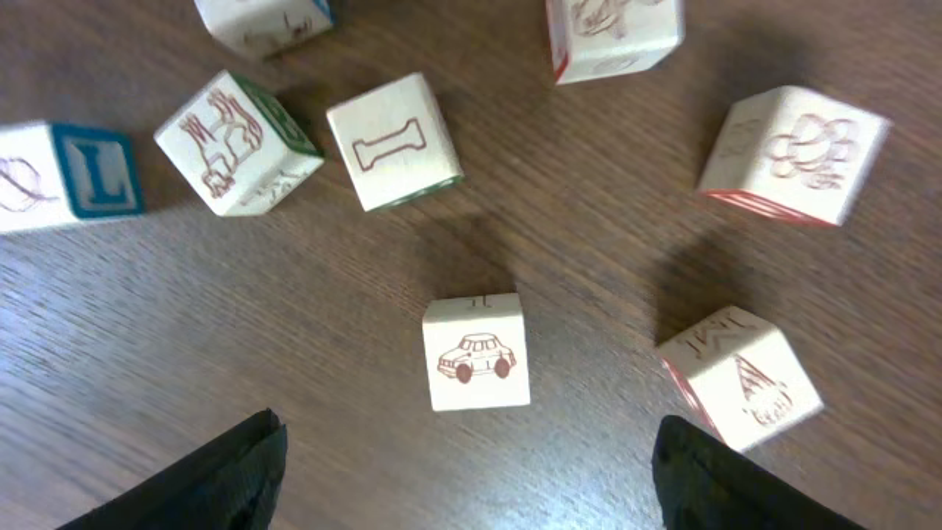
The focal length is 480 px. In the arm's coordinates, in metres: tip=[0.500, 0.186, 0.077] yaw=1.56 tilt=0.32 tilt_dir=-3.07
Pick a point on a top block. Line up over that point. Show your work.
Top block: at (259, 27)
Spot straight below the gripper: (471, 357)
Gap right in the picture: about -0.066 m
Gap up in the picture: about 0.101 m
Picture right, in the arm's axes = (cos(yaw), sin(yaw)) = (cos(1.56), sin(1.56)) = (0.011, 1.000)
Picture up, in the arm's axes = (-sin(yaw), cos(yaw)) = (-1.000, 0.011)
Move = gap right * picture right + gap up * picture up = -0.066 * (0.011, 1.000) + 0.101 * (-1.000, 0.011) = (-0.102, -0.065) m
Target = tip + move = (0.500, 0.186) + (-0.102, -0.065) = (0.398, 0.121) m
Distance to move = sqrt((-0.102)^2 + (-0.065)^2) = 0.121 m
Lined up before moving (within 0.02 m)? 0.121 >= 0.02, so no
